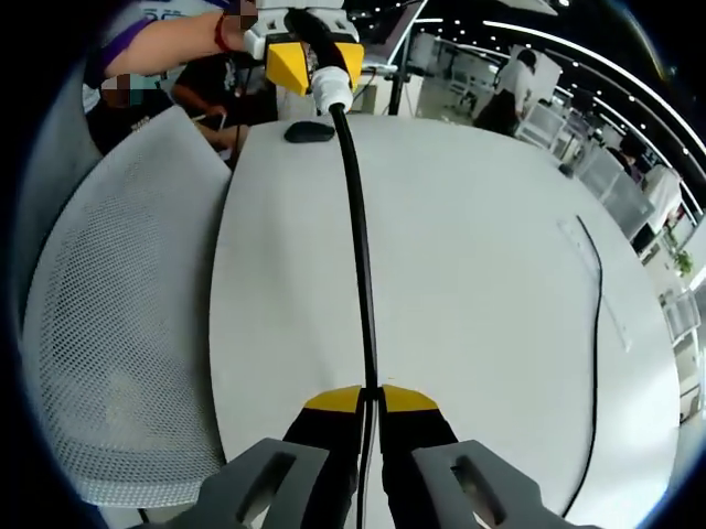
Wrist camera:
How much larger is the depth of pixel x=249, y=263 than that of pixel x=424, y=358, in mm? Number only.
39
How much larger is the depth of pixel x=264, y=165 than that of pixel x=202, y=386, in mm? Number only.
172
How much larger is the depth of pixel x=435, y=82 than that of pixel x=258, y=354, in mm? Number only.
3254
Along the viewing direction, how far away is pixel x=441, y=114, in mm? Number only.
2996
How far apart, point to point, are pixel x=249, y=263 and pixel x=258, y=354, in mm? Number only.
98
Measure how far pixel x=435, y=82 and pixel x=202, y=386 are from each other. Report lengths in mm. Number only.
5444
